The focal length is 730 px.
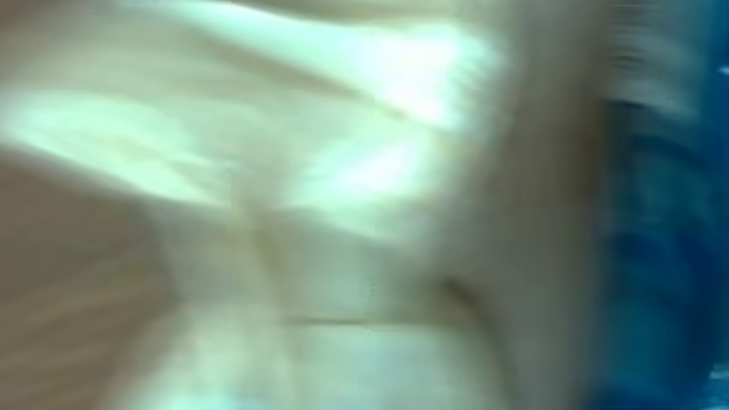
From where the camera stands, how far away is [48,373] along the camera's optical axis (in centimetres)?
26.6

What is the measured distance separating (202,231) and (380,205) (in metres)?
0.060

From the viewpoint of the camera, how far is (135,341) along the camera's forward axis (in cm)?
25.6

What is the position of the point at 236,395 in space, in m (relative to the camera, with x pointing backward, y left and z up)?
(-0.255, 0.045, -0.067)

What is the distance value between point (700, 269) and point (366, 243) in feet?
0.320

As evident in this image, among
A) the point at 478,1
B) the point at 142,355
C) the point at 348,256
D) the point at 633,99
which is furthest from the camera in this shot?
the point at 142,355

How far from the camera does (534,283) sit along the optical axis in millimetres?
226

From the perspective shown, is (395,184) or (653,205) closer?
(653,205)

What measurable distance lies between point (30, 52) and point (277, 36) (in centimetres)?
8.3

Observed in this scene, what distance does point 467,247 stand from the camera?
0.744 ft

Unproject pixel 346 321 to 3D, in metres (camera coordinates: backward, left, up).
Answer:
(-0.240, 0.006, -0.038)

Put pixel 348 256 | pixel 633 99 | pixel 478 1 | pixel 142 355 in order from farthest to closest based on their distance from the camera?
pixel 142 355
pixel 348 256
pixel 478 1
pixel 633 99

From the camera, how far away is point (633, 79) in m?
0.182

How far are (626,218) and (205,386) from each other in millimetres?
153

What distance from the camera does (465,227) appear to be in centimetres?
22.5

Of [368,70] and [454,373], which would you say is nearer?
[368,70]

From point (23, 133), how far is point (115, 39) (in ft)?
0.156

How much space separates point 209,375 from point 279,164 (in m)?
0.081

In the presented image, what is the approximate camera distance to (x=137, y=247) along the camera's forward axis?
0.808 ft

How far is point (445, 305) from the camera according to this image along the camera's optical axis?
0.233m

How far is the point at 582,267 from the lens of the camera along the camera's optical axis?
22.2 cm

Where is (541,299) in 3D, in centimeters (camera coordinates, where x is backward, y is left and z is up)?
(-22.7, -5.5, -2.9)
